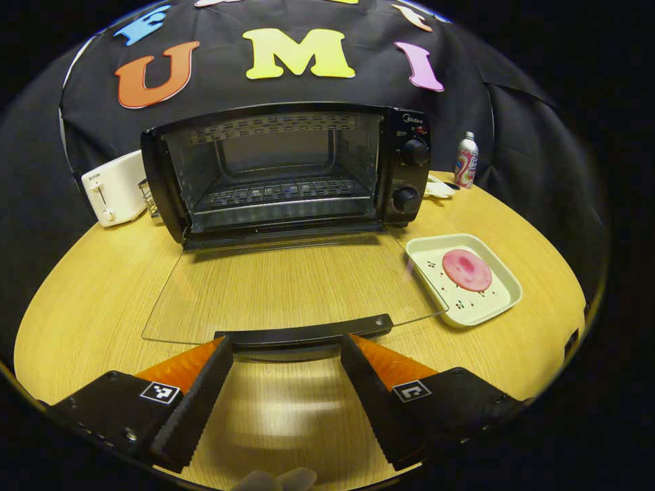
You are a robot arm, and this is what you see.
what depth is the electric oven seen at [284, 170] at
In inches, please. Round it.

14 inches, roughly.

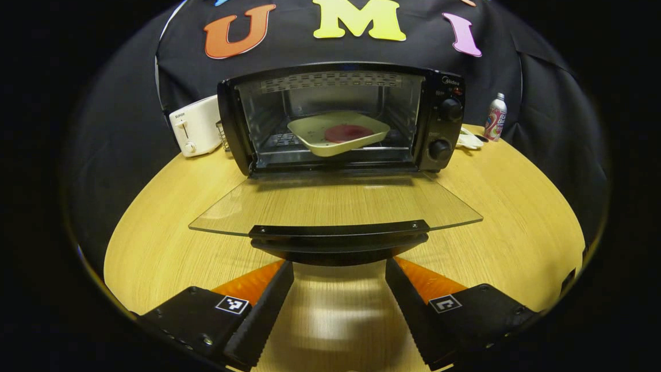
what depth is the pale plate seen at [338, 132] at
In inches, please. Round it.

10 inches, roughly.

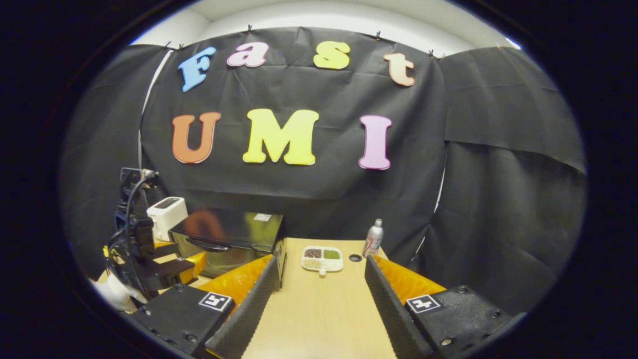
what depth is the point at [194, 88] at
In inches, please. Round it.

26 inches, roughly.

